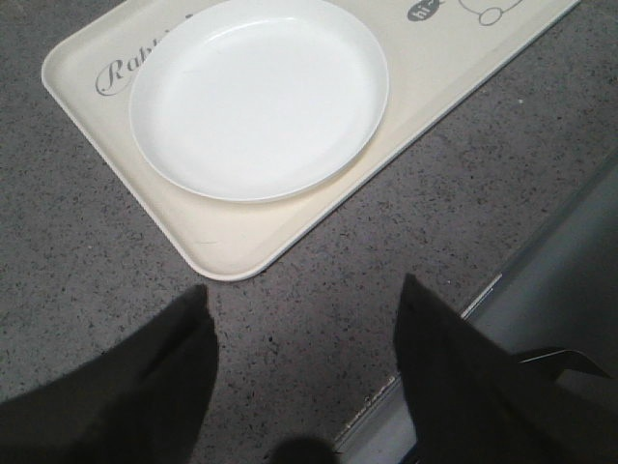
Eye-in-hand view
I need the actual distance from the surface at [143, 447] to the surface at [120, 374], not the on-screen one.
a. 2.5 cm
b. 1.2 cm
b
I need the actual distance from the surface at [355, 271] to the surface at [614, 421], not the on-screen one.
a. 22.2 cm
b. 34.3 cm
a
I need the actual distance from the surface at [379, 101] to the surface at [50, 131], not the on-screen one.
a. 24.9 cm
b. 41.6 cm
a
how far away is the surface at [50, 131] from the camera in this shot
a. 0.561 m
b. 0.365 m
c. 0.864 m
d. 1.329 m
b
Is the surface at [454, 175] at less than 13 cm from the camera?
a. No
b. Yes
a
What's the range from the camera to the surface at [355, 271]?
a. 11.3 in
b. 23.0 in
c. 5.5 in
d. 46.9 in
a
